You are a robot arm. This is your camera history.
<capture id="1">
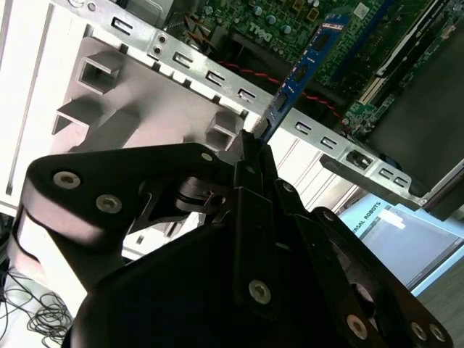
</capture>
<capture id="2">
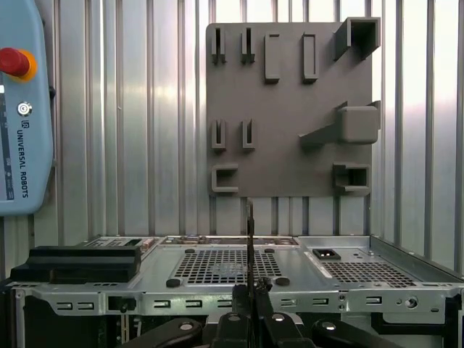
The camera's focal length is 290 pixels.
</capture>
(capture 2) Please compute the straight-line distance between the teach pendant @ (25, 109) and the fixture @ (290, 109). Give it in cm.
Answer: 31.1 cm
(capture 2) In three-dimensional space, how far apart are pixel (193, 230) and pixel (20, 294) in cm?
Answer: 19.4 cm
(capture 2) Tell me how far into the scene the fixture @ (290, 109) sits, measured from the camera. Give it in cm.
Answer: 35.6 cm
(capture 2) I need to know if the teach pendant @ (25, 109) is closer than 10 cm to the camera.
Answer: No
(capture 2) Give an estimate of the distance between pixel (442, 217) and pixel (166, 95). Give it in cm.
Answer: 38.5 cm
